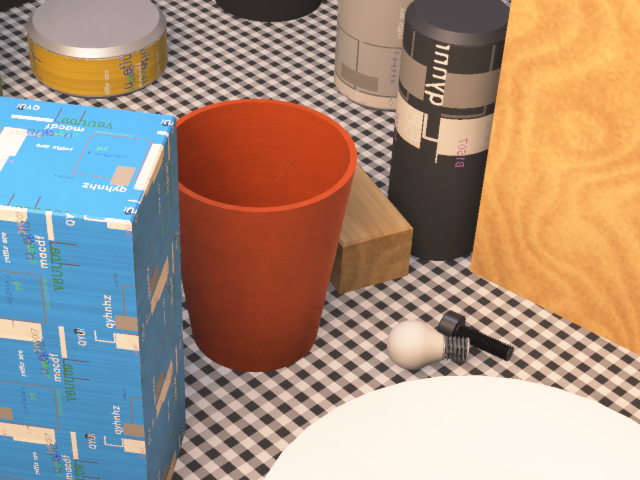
Q: How far is the bulb at pixel (423, 345) from me, looking through this camera (inches)? Just the number.
A: 22.7
Q: Is the can at pixel (97, 46) in front of the bolt at pixel (476, 339), as seen from the camera?
A: No
Q: The cup at pixel (254, 251) or the spot at (139, 141), farther from camera?
A: cup at pixel (254, 251)
Q: Give me the range from the camera to the spot at (612, 75). Measure in inches. Just the number.
A: 21.2
Q: Estimate the distance that separates the bolt at pixel (476, 339) and the spot at (359, 251). Measure in inches. Just the number.
A: 2.8
Q: Tell me the distance from the viewpoint to the spot at (358, 282). Measure in inches. Just the number.
A: 24.8
Q: Estimate depth: the spot at (72, 478). Measure in inches. Just the number.
A: 19.0
Q: Please tell me the depth of the spot at (359, 251) as seen from the camera. Measure in inches. Just the number.
A: 24.3
